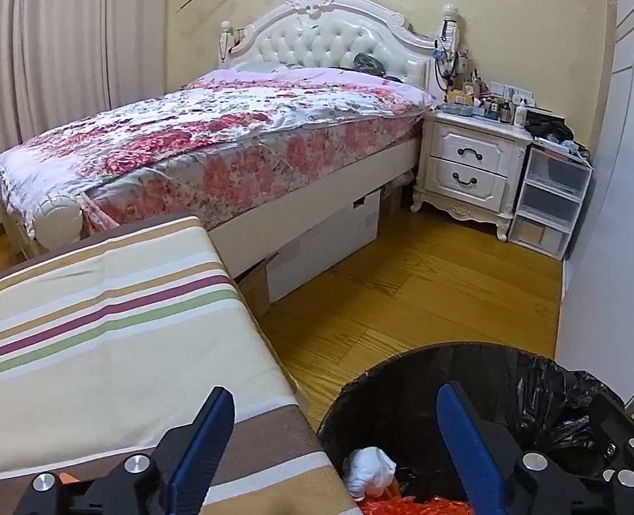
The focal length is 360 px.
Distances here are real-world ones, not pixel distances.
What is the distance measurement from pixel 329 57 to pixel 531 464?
8.004ft

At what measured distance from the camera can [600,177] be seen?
112.7 centimetres

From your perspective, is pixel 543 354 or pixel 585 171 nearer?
pixel 543 354

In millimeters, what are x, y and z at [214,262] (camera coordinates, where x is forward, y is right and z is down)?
(275, -82, 3)

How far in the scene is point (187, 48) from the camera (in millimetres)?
2803

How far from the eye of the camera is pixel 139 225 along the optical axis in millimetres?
347

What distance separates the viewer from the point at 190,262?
0.277 meters

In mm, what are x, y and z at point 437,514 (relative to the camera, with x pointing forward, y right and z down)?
(201, 89, 190)

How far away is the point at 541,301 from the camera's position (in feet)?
4.040

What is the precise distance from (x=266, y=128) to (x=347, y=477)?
827 millimetres

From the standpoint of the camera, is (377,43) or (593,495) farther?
(377,43)

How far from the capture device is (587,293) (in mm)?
848

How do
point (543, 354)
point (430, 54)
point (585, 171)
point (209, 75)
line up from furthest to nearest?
1. point (209, 75)
2. point (430, 54)
3. point (585, 171)
4. point (543, 354)

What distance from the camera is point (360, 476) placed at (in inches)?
9.09

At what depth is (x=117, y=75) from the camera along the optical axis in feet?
7.726

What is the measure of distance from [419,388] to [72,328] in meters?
0.291

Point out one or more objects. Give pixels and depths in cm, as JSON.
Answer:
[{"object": "striped table", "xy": [70, 331], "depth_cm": 20.9}, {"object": "white nightstand", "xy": [475, 163], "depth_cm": 154.3}, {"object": "flowered cover", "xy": [215, 145], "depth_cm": 75.1}, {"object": "white crumpled wad", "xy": [371, 472], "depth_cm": 23.2}]

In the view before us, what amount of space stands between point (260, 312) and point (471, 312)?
74.7 centimetres
